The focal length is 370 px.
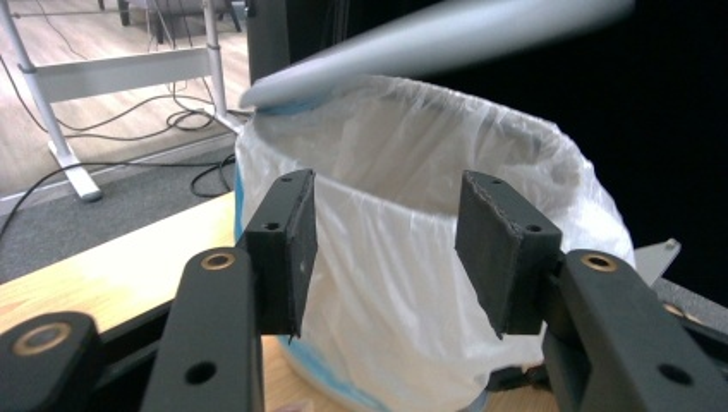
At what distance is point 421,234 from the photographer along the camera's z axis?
175 mm

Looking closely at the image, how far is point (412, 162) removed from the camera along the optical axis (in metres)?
0.35

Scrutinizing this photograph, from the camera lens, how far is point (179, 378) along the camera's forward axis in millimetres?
50

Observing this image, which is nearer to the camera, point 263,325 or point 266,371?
point 263,325

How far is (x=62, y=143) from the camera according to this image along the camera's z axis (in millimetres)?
1609

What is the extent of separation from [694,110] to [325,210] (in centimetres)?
64.5

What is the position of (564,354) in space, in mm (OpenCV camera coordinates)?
(39, 29, 72)

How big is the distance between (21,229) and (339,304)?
1633mm

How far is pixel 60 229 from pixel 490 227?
1681 mm

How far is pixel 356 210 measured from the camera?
186 mm

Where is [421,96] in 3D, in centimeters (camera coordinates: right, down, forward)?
(5.0, -9.6, 32.8)

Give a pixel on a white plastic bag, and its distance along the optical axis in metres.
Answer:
[404,258], 0.181 metres

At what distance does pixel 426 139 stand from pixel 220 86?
6.523 feet

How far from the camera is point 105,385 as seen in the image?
2.38 inches

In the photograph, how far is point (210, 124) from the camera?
2062 mm

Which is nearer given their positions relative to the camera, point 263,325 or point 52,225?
point 263,325

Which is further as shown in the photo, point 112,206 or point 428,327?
point 112,206

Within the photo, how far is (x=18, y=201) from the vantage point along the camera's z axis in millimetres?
1409
